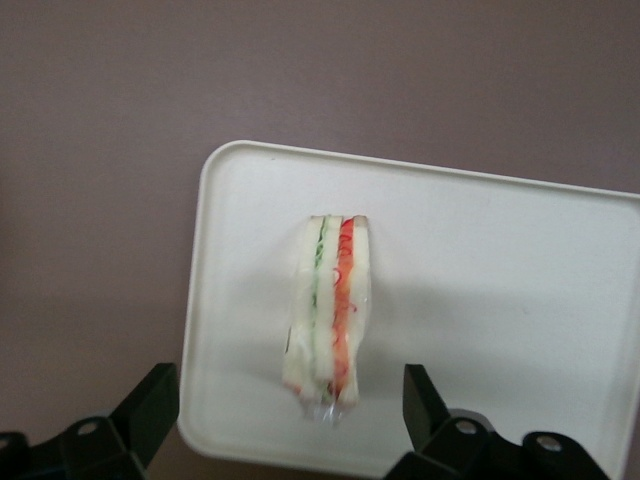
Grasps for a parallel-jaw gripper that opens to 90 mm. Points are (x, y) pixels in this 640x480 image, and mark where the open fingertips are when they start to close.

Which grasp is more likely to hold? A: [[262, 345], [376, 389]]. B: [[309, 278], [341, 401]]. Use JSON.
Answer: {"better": "A", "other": "slips"}

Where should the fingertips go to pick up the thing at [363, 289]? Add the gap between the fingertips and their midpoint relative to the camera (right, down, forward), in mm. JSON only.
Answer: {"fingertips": [[260, 332], [390, 348]], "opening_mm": 88, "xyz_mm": [2, 65, 263]}

